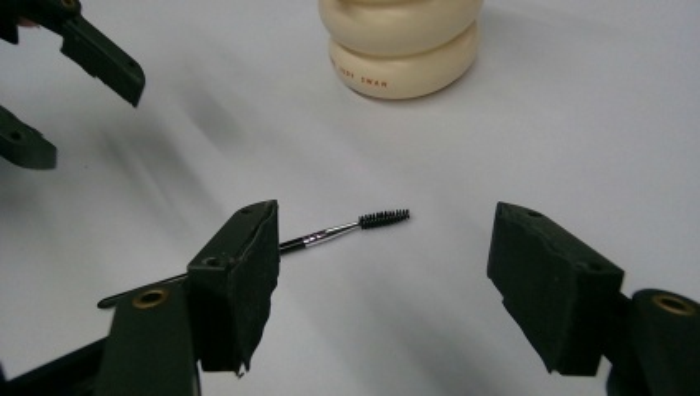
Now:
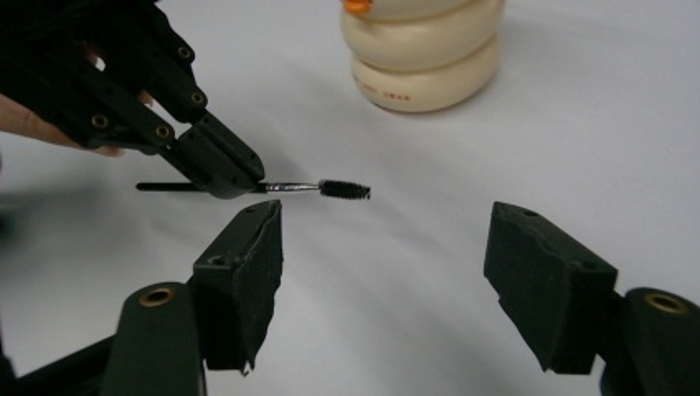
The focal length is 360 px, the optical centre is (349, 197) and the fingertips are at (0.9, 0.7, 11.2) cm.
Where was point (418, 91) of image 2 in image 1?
[395, 78]
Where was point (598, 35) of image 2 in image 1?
[576, 29]
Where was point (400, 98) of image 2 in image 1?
[377, 84]
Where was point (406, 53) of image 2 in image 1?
[385, 38]
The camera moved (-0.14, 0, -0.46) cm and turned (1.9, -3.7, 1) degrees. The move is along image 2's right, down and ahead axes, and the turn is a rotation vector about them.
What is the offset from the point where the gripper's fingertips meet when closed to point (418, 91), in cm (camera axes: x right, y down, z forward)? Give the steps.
Same point in image 1: (395, 78)
Lens distortion: small
With the camera's turn undone = (395, 78) rotated by (-1.9, 3.7, -1) degrees = (416, 89)
Parallax in x = 416 - 418 = -2 px, too small to triangulate
Estimated depth ≈ 22.3 cm
Right of the camera = (x - centre x) · depth / focal length = (418 - 349) · 22.3 / 360 = 4.3 cm
Down from the camera = (y - centre y) · depth / focal length = (91 - 197) · 22.3 / 360 = -6.6 cm
Offset = (right, down, depth) - fingertips = (4.3, -6.6, 22.3) - (0.9, 0.7, 11.2) = (3.4, -7.3, 11.1) cm
Would the fingertips close on that exact spot? no
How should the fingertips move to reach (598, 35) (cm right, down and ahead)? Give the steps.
Same point in image 1: (576, 29)
Lens distortion: small
With the camera's turn undone = (576, 29) rotated by (-1.9, 3.7, -1) degrees = (603, 32)
Parallax in x = 603 - 598 = 5 px, too small to triangulate
Estimated depth ≈ 25.3 cm
Right of the camera ≈ 17.7 cm
Down from the camera ≈ -11.6 cm
Offset = (right, down, depth) - fingertips = (17.7, -11.6, 25.3) - (0.9, 0.7, 11.2) = (16.8, -12.3, 14.1) cm
Would the fingertips close on that exact spot? no
